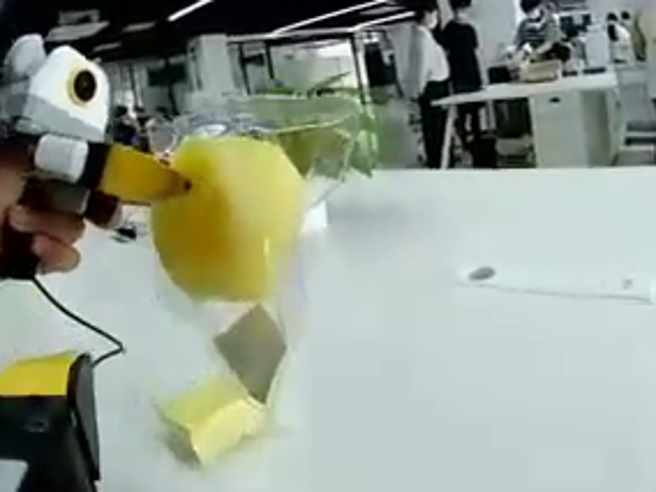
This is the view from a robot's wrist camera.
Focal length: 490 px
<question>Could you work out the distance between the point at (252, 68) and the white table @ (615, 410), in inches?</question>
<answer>226.8in</answer>
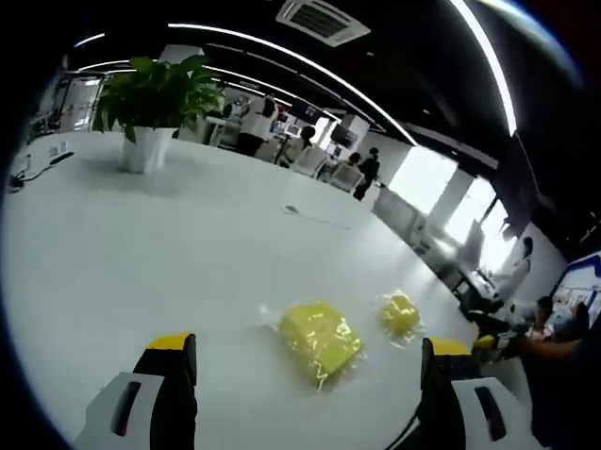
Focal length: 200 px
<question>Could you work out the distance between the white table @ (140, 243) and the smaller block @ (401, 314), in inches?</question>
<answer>17.6in</answer>
